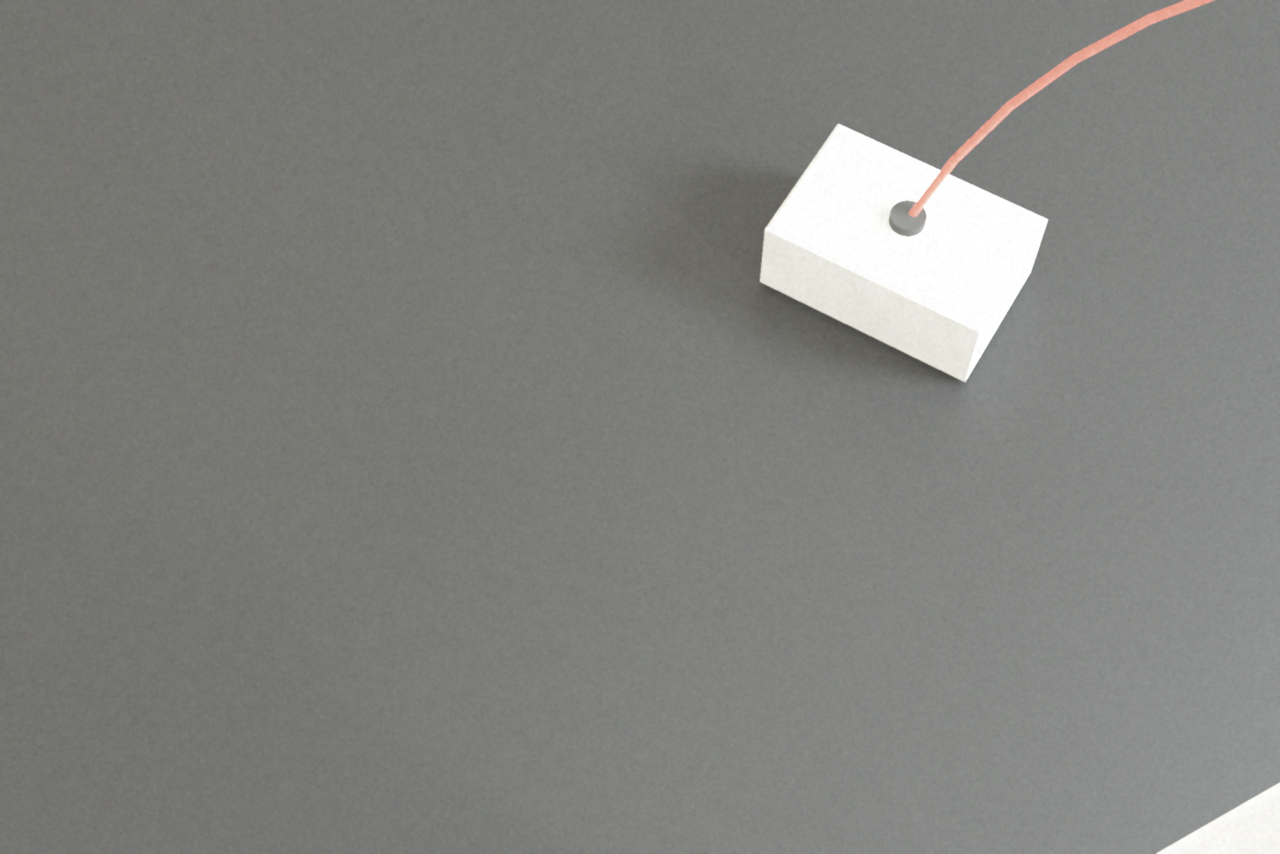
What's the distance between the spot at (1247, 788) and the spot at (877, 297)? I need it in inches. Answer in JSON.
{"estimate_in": 9.9}
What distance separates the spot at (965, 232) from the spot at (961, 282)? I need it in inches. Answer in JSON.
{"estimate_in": 1.0}
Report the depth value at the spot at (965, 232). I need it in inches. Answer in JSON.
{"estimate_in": 30.1}
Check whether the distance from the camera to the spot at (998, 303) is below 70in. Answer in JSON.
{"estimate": true}
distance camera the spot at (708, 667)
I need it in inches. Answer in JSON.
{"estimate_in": 28.2}
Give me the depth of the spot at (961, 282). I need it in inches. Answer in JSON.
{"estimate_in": 29.6}
